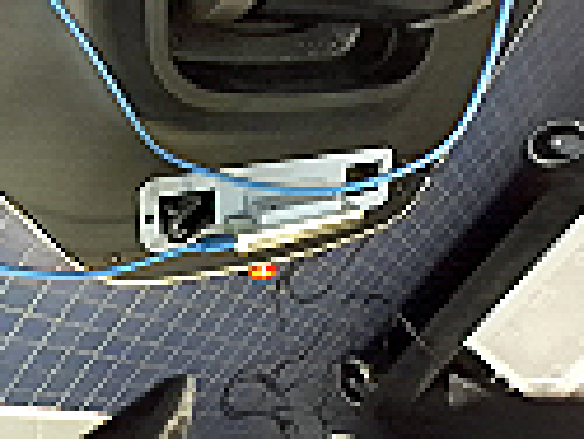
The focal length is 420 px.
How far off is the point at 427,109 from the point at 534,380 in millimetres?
806

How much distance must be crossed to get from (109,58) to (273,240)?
154 mm

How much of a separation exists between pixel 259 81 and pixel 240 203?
0.279ft

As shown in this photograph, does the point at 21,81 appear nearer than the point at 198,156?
Yes

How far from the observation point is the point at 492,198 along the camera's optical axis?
1250 millimetres

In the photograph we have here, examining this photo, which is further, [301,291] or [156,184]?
[301,291]

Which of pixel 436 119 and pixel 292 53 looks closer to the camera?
pixel 292 53

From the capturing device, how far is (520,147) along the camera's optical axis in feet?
3.942

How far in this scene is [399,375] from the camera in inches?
41.49

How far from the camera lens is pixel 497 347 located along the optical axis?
98.8cm

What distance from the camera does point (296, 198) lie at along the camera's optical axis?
313mm

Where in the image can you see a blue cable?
(207, 170)

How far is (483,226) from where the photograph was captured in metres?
1.296

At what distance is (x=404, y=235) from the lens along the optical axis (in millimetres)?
1095

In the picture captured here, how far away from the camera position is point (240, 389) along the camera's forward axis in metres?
1.008

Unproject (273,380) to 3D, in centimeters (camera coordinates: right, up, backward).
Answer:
(-4.9, -41.4, -106.2)

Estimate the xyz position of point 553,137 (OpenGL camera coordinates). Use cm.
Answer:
(67.3, 21.1, -116.6)

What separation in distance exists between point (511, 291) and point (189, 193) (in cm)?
94.9
